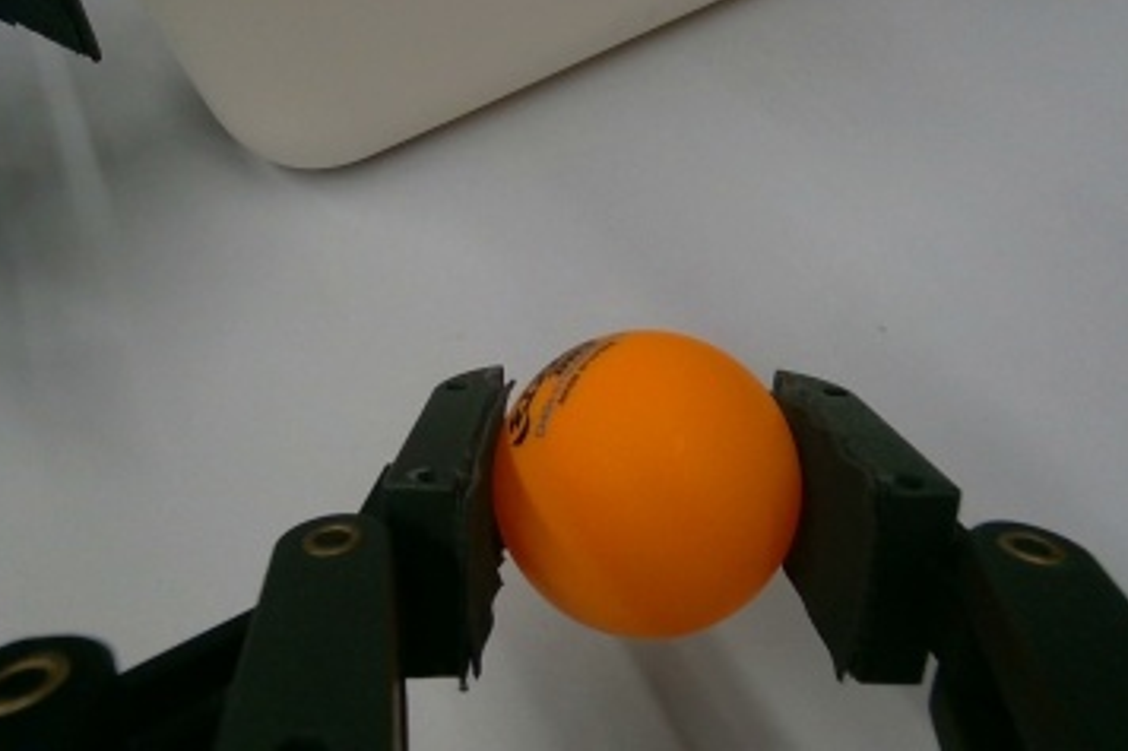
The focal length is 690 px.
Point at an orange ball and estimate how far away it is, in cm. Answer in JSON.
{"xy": [647, 486], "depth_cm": 7.5}
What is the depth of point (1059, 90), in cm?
20.8
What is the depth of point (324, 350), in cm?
18.1
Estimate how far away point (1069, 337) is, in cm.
16.2
